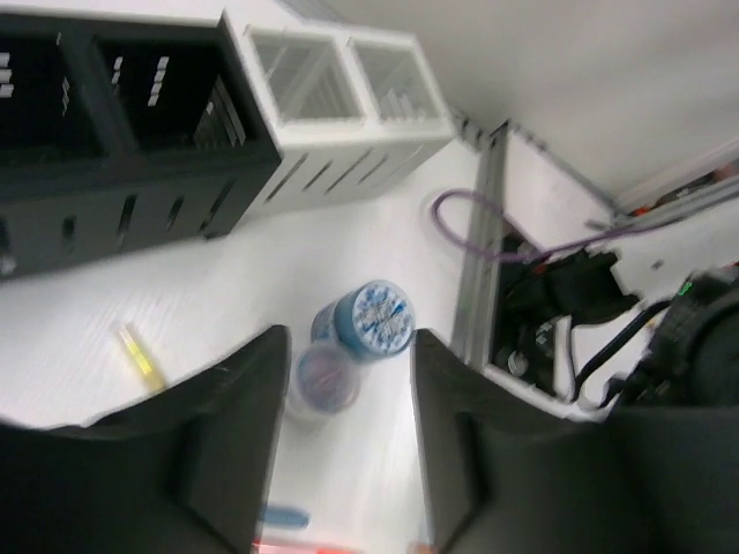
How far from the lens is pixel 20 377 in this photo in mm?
286

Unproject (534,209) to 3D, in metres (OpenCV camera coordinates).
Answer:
(0.253, -0.112, 0.674)

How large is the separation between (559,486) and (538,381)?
548 mm

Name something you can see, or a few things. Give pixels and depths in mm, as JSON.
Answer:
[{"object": "white container", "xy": [336, 104], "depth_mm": 369}]

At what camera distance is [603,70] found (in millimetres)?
627

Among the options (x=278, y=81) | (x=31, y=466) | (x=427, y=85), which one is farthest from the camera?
(x=427, y=85)

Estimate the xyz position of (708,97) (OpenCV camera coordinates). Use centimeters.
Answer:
(47.8, -26.0, 62.1)

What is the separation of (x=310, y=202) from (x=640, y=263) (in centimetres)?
32.3

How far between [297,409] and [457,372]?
264 mm

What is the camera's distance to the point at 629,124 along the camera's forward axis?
68.3cm

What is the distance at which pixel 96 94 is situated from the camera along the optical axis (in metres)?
0.24

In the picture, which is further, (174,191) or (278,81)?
(278,81)

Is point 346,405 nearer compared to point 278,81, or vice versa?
point 346,405

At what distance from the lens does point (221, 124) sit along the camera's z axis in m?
0.32

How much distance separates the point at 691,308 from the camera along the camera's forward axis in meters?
0.20

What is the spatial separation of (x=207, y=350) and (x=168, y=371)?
0.03m

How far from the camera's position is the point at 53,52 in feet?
0.80

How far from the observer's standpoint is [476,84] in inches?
27.27
